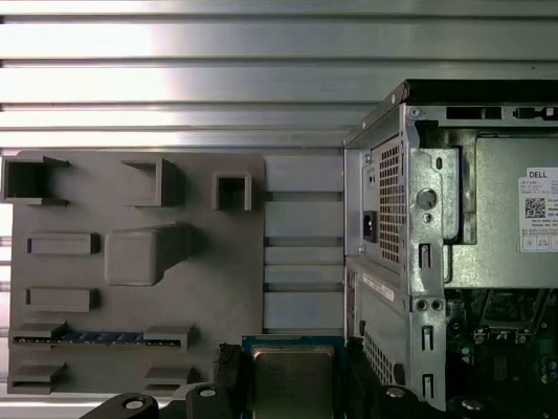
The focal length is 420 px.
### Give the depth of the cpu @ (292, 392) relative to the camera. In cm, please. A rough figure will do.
15

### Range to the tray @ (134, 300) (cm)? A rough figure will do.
35

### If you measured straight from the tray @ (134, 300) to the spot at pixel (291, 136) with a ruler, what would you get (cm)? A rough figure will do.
20

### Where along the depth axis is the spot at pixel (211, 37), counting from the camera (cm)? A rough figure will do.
36

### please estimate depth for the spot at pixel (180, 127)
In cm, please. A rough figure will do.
36

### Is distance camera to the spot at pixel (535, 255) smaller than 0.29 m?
yes

